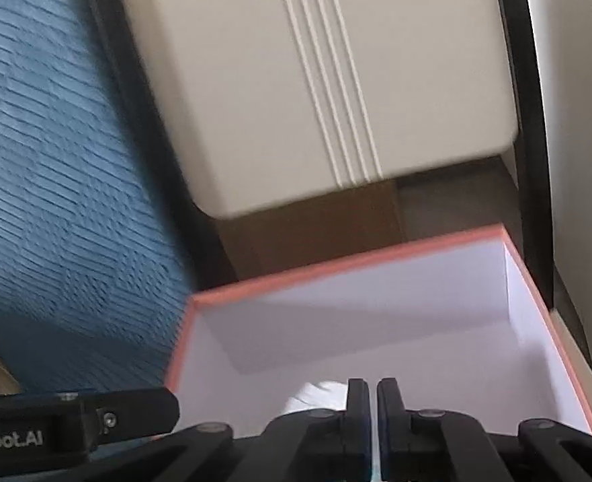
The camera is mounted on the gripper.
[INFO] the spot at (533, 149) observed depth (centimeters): 40.5
